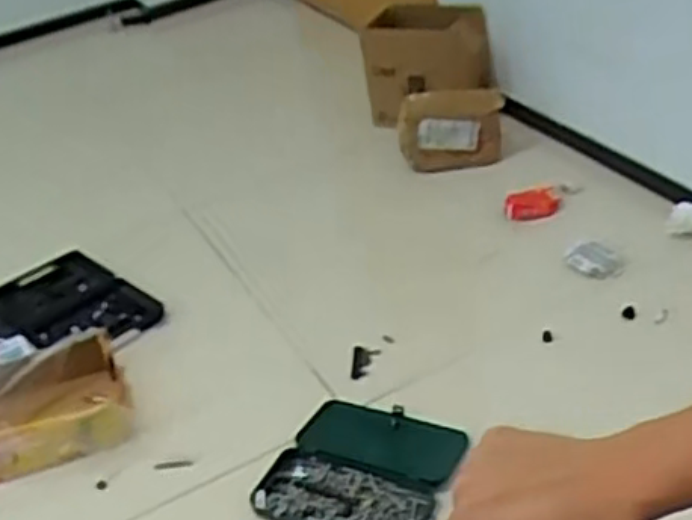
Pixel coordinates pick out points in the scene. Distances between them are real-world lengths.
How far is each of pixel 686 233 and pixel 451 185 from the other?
0.450 metres

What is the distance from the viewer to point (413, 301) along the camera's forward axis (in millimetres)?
1554

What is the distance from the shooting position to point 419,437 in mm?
1303

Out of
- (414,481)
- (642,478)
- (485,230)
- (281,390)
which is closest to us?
(642,478)

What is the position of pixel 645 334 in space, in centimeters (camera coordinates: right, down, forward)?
(50.5, 12.6, 150.5)

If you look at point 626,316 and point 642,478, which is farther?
point 626,316

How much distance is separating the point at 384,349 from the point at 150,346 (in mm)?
402

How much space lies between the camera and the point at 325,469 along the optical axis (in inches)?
50.49

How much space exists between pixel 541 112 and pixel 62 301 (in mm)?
1017

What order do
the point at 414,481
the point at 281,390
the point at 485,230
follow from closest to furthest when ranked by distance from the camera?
the point at 414,481, the point at 281,390, the point at 485,230

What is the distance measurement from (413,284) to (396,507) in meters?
0.461

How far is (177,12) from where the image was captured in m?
2.243

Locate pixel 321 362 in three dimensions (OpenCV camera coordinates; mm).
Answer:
(-42, 171, 1512)

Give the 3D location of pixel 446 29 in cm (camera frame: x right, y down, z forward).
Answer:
(19.9, -45.6, 180.1)

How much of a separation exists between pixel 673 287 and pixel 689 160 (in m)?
0.238

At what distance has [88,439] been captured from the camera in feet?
4.343

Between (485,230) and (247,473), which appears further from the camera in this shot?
(485,230)

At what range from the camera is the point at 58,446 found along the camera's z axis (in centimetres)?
135.0

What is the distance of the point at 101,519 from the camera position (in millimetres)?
1322

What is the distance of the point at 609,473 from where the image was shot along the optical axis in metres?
0.434

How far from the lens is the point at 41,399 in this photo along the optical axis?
1414 millimetres

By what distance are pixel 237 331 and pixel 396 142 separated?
1.601 feet

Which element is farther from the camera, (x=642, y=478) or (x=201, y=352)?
(x=201, y=352)
